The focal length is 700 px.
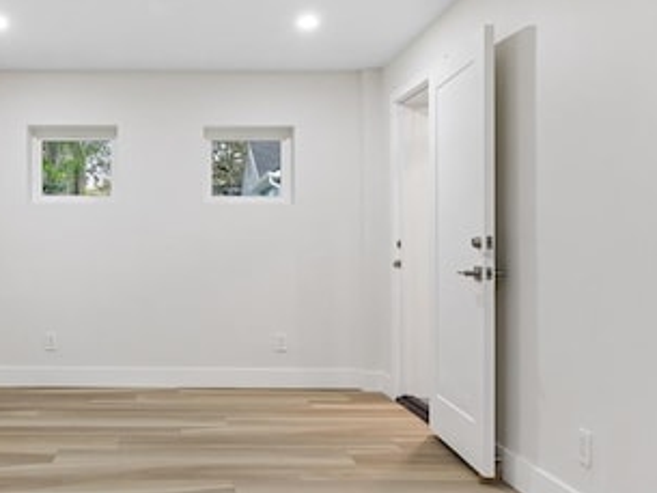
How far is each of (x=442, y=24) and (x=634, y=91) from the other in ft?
5.88

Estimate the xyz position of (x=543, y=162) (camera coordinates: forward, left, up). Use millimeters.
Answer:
(2923, -808, 325)

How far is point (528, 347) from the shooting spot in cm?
305

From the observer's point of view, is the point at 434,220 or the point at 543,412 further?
the point at 434,220

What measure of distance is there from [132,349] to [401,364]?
6.19 feet

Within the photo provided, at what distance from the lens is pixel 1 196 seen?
186 inches

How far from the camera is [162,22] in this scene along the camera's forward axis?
3839 millimetres

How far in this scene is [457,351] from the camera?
137 inches

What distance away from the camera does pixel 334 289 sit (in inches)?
204

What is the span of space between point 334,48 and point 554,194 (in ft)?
7.08

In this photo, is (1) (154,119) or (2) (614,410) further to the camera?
(1) (154,119)

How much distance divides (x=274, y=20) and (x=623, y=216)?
223 centimetres

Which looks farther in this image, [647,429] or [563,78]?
[563,78]

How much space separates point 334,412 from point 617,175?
247 cm

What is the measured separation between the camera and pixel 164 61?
4.66 metres

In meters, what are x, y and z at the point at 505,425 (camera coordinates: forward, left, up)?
(3.26, -0.75, -0.78)

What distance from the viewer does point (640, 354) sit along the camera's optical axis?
2.38 metres

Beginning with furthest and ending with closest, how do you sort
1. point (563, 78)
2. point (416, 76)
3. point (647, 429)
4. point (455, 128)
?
point (416, 76), point (455, 128), point (563, 78), point (647, 429)

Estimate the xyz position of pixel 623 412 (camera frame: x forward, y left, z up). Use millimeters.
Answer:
(2466, -922, -534)

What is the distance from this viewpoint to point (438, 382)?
3778 millimetres

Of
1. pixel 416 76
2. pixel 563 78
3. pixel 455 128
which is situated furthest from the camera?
pixel 416 76

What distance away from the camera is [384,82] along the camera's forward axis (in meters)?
5.09

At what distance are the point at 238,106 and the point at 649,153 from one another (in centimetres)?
324
